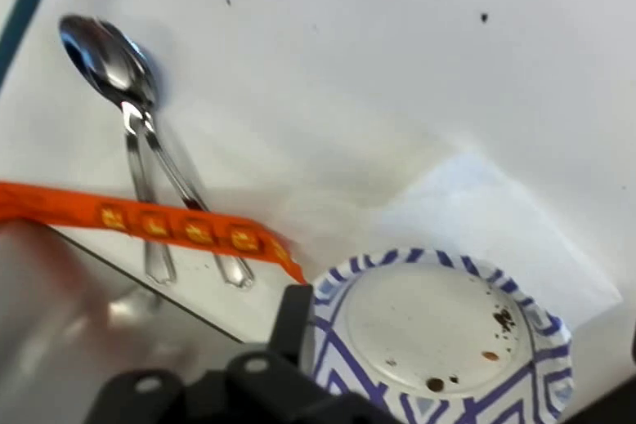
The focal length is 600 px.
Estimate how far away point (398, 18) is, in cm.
26.1
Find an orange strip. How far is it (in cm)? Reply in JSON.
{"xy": [41, 204], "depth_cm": 35.8}
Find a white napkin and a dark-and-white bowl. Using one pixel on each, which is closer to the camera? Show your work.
White napkin: pixel (486, 211), depth ≈ 30.5 cm
Dark-and-white bowl: pixel (417, 318), depth ≈ 35.2 cm
Compare the depths: 30.5 < 35.2
Closer: white napkin
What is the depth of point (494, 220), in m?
0.307
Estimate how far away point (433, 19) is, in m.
0.258
